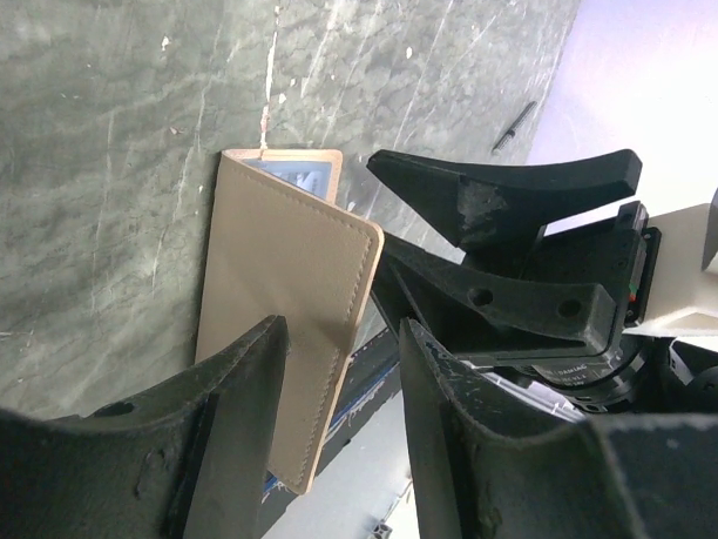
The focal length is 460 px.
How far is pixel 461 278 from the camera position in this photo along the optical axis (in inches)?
7.33

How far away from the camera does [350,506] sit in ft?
1.805

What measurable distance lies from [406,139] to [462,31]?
9.0cm

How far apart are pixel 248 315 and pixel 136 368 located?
0.048m

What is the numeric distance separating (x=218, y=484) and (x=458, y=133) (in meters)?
0.361

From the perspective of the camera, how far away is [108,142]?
5.30 inches

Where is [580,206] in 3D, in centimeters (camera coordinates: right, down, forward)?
(9.7, -2.8, 20.0)

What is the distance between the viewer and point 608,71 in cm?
66.0

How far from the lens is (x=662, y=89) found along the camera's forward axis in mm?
634

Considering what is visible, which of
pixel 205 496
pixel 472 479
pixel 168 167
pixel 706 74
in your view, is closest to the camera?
pixel 472 479

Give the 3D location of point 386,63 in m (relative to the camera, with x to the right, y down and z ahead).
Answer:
(0.015, -0.112, 0.250)

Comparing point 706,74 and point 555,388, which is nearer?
point 555,388

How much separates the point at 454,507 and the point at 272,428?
78 mm

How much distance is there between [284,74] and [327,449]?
0.312 m

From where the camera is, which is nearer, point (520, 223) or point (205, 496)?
point (205, 496)

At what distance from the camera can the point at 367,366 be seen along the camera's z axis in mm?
414

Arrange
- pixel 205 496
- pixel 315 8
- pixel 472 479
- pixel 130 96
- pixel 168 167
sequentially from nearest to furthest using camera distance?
1. pixel 472 479
2. pixel 205 496
3. pixel 130 96
4. pixel 168 167
5. pixel 315 8

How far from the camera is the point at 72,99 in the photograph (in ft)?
0.398

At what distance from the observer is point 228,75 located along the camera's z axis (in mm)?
162

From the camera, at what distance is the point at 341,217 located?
14.4 centimetres

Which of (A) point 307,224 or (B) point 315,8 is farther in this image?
(B) point 315,8

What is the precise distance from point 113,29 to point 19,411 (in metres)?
0.118

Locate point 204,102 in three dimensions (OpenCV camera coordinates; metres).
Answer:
(-0.053, -0.058, 0.158)
